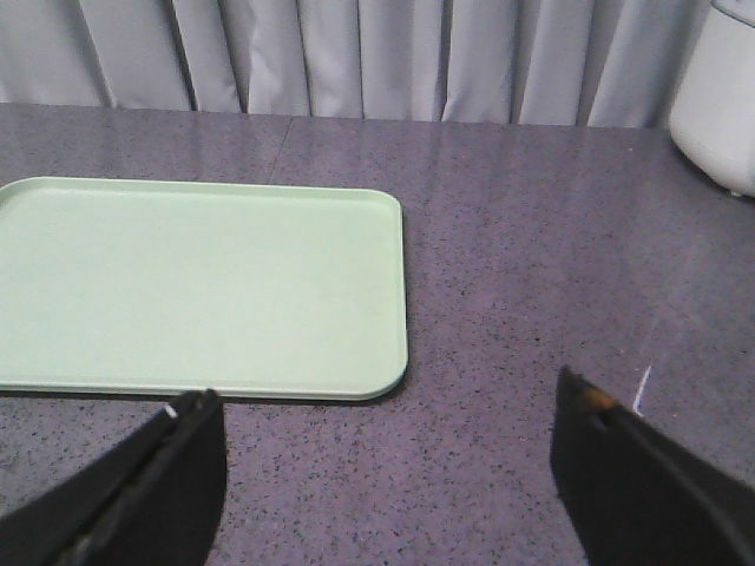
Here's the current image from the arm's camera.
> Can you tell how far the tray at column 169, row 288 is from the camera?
17.7 in, roughly.
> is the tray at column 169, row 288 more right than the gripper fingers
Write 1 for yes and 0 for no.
0
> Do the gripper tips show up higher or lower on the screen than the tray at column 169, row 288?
In the picture, the gripper tips appear lower than the tray at column 169, row 288.
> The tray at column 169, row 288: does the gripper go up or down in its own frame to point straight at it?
It's down.
